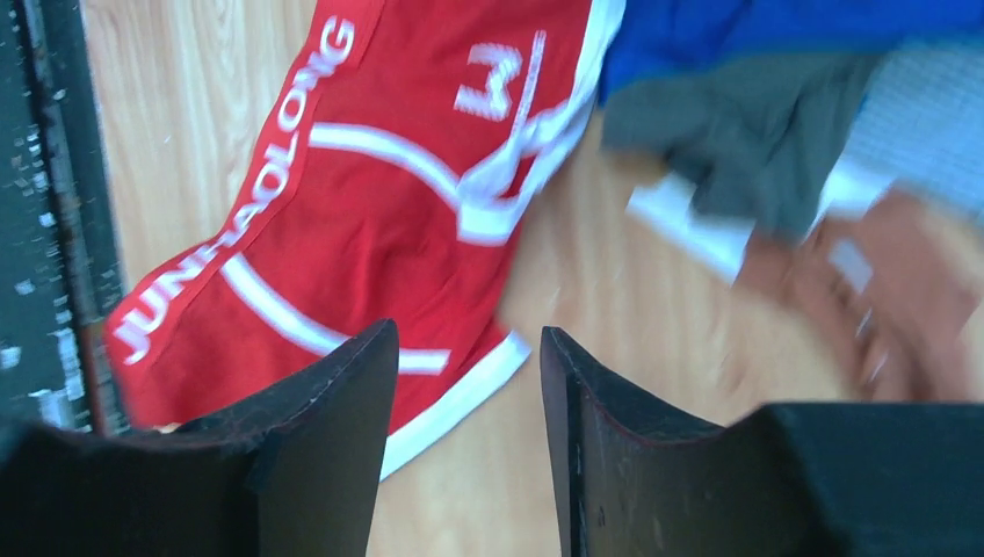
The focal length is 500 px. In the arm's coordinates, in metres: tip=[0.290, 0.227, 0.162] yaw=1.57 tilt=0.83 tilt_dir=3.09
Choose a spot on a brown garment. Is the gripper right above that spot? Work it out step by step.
Brown garment: pixel (866, 277)
Where the gripper would land: (469, 295)
Offset right in the image ≈ 0.220 m
Offset up in the image ≈ 0.008 m
Image right, in the arm's axes = (cos(yaw), sin(yaw)) = (cos(1.57), sin(1.57)) = (0.001, 1.000)
Image up, in the arm's axes = (-sin(yaw), cos(yaw)) = (-1.000, 0.001)
Move = offset right · image right + offset up · image up = 0.220 · (0.001, 1.000) + 0.008 · (-1.000, 0.001) = (-0.008, 0.220) m
Goal = tip + move = (0.290, 0.227) + (-0.008, 0.220) = (0.282, 0.447) m
Length of the move = √((-0.008)² + 0.220²) = 0.220 m
Lined up (within 0.02 m)? 0.220 ≥ 0.02, so no
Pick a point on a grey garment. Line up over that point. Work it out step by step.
Grey garment: pixel (743, 122)
Where the gripper would land: (469, 295)
Offset right in the image ≈ 0.136 m
Offset up in the image ≈ 0.088 m
Image right, in the arm's axes = (cos(yaw), sin(yaw)) = (cos(1.57), sin(1.57)) = (0.001, 1.000)
Image up, in the arm's axes = (-sin(yaw), cos(yaw)) = (-1.000, 0.001)
Move = offset right · image right + offset up · image up = 0.136 · (0.001, 1.000) + 0.088 · (-1.000, 0.001) = (-0.088, 0.136) m
Goal = tip + move = (0.290, 0.227) + (-0.088, 0.136) = (0.202, 0.363) m
Length of the move = √((-0.088)² + 0.136²) = 0.162 m
Lined up before moving (within 0.02 m)? 0.162 ≥ 0.02, so no
